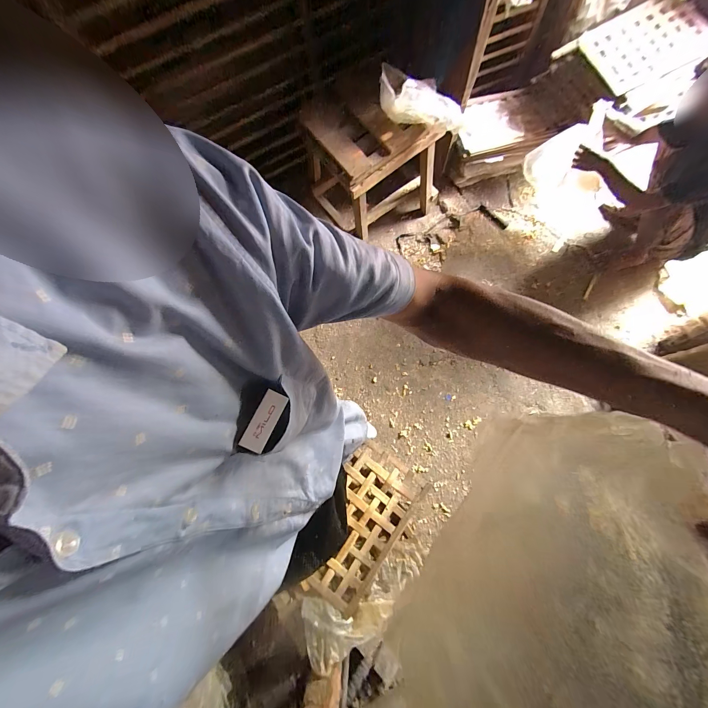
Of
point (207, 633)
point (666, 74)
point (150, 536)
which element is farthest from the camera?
point (666, 74)

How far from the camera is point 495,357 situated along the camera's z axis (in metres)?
0.33

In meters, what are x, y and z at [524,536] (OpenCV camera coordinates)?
(0.271, 0.290, 0.481)

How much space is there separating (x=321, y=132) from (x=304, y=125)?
0.287 feet

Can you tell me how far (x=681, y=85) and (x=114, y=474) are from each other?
2.40 metres

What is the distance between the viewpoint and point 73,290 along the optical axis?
146mm

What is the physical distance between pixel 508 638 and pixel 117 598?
487 millimetres

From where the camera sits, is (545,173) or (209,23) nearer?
(209,23)

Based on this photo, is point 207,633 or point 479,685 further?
point 479,685

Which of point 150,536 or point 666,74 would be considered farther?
point 666,74

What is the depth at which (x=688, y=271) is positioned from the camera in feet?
4.78

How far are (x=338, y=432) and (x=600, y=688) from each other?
0.41m

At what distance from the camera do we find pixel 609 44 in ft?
4.16

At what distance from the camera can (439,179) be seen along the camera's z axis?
1.60 metres

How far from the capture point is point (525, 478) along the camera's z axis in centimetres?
52.0

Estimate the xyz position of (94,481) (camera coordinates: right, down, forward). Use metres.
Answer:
(-0.138, 0.068, 0.161)

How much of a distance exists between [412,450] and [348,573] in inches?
23.07

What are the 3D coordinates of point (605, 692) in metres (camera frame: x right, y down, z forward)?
(0.273, 0.368, 0.329)

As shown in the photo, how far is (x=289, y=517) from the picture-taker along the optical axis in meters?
0.39

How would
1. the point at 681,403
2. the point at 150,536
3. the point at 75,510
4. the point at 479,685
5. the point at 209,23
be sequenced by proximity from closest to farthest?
1. the point at 75,510
2. the point at 150,536
3. the point at 681,403
4. the point at 479,685
5. the point at 209,23

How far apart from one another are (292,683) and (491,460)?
138.8 cm

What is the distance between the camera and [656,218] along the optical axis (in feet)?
4.61

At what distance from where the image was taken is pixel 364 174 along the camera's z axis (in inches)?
47.94
